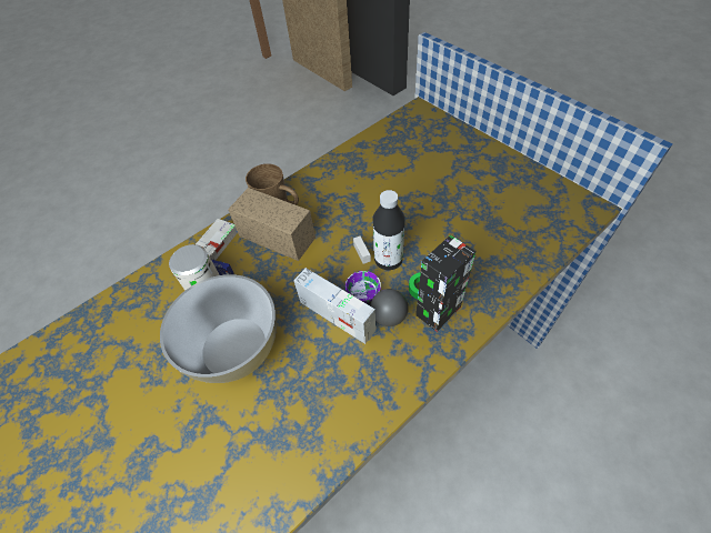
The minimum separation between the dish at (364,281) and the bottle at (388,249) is 3 cm.
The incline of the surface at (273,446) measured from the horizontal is 0 degrees.
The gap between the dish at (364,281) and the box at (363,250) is 3 cm.
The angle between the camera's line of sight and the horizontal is 54 degrees.
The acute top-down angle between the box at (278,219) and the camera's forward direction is 57 degrees.
